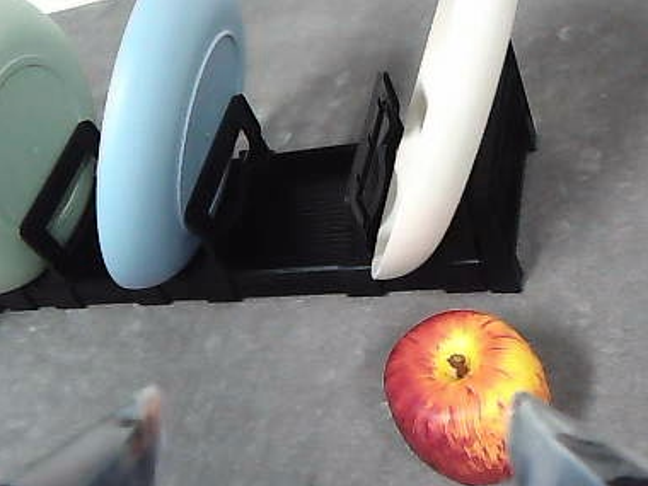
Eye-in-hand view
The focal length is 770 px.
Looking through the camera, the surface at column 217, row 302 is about 49.4 centimetres away.
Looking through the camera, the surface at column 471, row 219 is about 37.8 centimetres away.
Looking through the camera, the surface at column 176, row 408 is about 45.1 centimetres away.
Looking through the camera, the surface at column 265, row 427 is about 42.0 centimetres away.
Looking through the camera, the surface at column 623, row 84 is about 47.5 centimetres away.
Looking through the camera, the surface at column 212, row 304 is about 49.6 centimetres away.
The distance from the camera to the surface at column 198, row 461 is 42.2 centimetres.
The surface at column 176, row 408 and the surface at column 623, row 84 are 33.5 centimetres apart.
